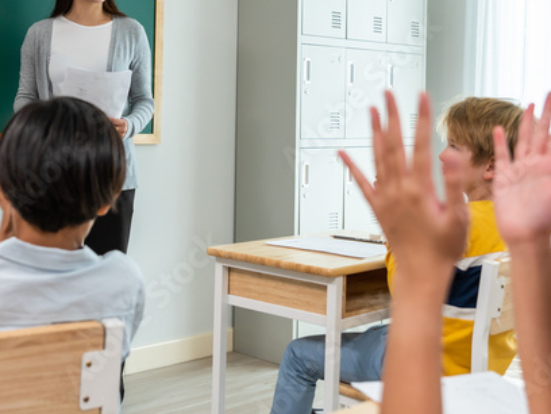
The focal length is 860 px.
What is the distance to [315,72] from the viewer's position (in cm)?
422

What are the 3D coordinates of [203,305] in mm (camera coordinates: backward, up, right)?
(-4299, -482, -364)

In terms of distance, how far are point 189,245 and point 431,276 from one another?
11.6 ft

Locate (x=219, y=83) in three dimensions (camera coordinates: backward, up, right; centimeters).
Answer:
(-430, 63, -29)

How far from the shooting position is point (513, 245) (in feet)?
2.98

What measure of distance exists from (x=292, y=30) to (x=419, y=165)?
3.48 m

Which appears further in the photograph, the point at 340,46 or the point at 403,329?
the point at 340,46

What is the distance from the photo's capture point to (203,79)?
4.21 m

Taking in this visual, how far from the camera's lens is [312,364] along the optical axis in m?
2.58

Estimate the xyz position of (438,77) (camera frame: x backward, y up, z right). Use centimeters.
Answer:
(-505, 76, 95)

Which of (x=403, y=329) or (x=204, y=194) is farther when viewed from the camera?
(x=204, y=194)

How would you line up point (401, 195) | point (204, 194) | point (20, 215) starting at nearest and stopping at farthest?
point (401, 195), point (20, 215), point (204, 194)

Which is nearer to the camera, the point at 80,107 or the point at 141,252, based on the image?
the point at 80,107

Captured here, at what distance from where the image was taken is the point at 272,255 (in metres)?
2.62

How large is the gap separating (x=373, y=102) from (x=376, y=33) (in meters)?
0.37

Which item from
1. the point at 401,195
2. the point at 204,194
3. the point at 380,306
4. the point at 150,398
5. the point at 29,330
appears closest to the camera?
the point at 401,195

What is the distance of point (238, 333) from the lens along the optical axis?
175 inches

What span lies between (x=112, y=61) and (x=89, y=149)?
2070mm

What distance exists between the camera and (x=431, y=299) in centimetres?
74

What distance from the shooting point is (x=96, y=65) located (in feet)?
11.1

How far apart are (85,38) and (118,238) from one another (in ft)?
2.71

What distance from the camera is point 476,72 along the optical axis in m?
4.83

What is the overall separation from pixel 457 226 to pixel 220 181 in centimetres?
364
